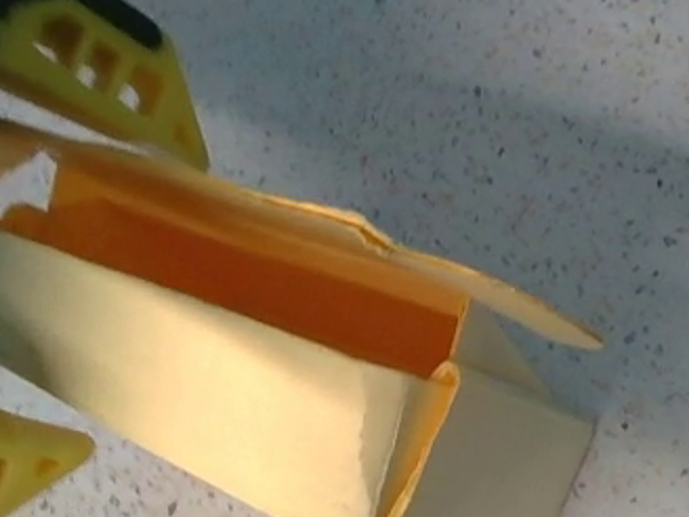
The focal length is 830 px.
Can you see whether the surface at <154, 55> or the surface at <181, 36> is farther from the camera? surface at <181, 36>
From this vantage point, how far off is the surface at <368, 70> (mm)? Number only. 342
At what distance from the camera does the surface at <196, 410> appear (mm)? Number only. 187
